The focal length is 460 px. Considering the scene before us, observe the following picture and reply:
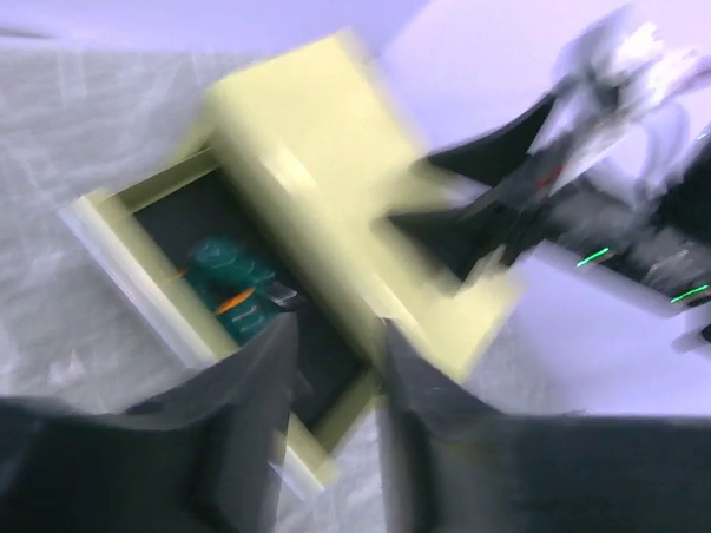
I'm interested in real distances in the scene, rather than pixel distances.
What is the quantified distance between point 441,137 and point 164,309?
604 millimetres

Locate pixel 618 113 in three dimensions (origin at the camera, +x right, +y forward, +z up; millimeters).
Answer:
(136, 238, 79)

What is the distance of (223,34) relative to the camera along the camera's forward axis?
573 millimetres

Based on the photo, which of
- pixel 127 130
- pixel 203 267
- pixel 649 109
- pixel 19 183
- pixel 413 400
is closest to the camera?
pixel 413 400

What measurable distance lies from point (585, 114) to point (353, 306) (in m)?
0.187

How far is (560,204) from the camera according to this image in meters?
0.278

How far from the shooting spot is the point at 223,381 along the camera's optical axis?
0.089m

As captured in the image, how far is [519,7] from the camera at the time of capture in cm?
63.7

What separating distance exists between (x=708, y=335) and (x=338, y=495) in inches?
13.85

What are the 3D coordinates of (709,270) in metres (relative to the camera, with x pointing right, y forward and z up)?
(0.206, 0.267, -0.002)

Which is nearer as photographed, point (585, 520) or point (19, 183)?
point (585, 520)

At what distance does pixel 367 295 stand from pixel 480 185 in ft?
0.432

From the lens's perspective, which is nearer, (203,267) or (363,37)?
(203,267)

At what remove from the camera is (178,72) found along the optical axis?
0.523 m

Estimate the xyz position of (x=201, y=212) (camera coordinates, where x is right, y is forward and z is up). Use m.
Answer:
(-0.128, 0.382, 0.044)

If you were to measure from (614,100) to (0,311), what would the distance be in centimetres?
42.7

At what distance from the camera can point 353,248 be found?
33.0 cm

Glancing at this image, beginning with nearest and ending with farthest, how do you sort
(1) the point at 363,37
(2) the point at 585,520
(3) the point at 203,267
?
1. (2) the point at 585,520
2. (3) the point at 203,267
3. (1) the point at 363,37

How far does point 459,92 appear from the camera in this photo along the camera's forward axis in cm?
72.9

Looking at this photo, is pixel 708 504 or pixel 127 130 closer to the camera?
pixel 708 504

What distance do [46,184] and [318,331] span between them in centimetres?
26.6

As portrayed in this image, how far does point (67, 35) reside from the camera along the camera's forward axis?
0.460m

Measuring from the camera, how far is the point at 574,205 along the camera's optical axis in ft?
0.916
